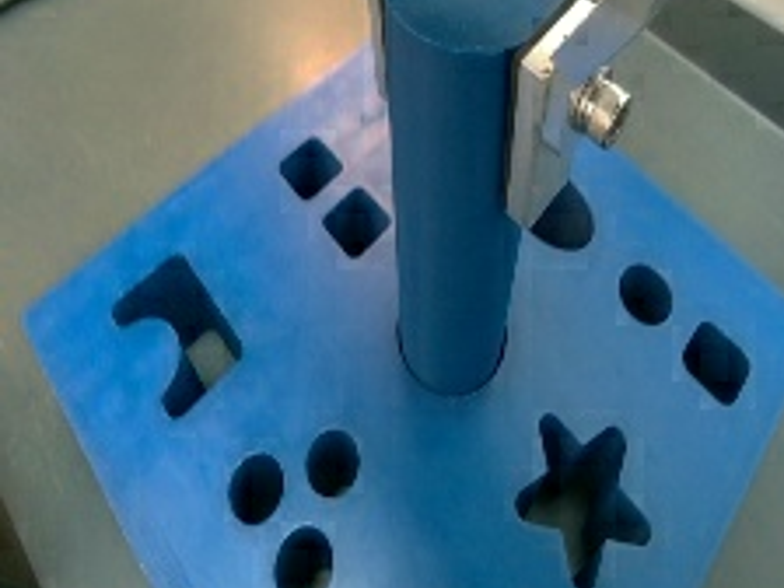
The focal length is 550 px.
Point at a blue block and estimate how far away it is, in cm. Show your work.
Pixel: (236, 383)
Endpoints: (83, 267), (712, 559)
Apparent size = √((712 - 83)² + (559 - 267)²) = 693 px
Physical size ≈ 24.6 cm
Depth = focal length × physical size / apparent size = 550 × 24.6 / 693 = 19.5 cm
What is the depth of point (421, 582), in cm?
17.2
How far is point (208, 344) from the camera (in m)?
0.254
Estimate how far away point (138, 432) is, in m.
0.189
